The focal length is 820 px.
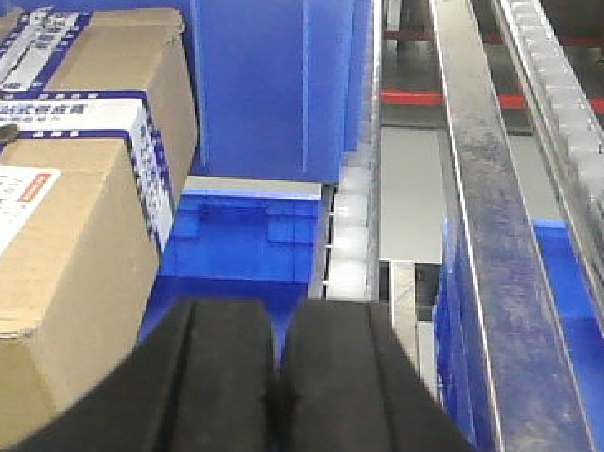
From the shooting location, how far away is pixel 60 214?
1.093 ft

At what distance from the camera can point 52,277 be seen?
305mm

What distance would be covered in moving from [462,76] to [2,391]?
46.6 cm

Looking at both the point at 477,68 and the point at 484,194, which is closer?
the point at 484,194

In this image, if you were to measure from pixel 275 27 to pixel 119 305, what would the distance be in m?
0.191

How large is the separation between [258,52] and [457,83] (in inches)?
8.78

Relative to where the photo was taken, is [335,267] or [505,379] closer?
[505,379]

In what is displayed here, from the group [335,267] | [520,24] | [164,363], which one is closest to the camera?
[164,363]

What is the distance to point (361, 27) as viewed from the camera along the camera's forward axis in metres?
0.489

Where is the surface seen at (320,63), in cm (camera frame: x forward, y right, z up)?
(47.9, 1.1, 9.6)

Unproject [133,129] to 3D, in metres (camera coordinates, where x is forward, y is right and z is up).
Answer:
(0.390, -0.082, 0.046)

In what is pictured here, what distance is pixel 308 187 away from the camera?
0.536 meters

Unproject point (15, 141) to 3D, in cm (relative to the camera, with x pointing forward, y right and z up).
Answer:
(37.9, -13.5, 4.0)

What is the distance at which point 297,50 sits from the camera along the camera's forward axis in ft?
1.562

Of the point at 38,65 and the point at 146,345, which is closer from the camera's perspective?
the point at 146,345

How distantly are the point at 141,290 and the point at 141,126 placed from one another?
3.24 inches

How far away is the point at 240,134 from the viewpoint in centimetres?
51.7

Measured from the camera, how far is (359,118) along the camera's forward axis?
1.918ft

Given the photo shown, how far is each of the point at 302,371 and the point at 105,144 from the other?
0.957 ft

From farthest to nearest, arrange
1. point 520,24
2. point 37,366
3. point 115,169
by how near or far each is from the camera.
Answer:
point 520,24 → point 115,169 → point 37,366

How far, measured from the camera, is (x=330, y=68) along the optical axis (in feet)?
1.575

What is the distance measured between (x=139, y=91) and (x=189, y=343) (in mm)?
319

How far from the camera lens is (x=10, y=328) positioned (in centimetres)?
28.4
